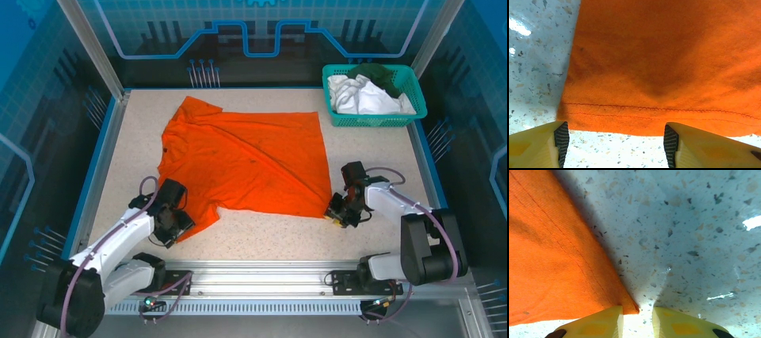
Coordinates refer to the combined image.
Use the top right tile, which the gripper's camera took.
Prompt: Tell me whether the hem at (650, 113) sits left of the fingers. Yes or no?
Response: No.

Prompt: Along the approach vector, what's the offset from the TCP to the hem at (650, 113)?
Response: Approx. 1.8 centimeters.

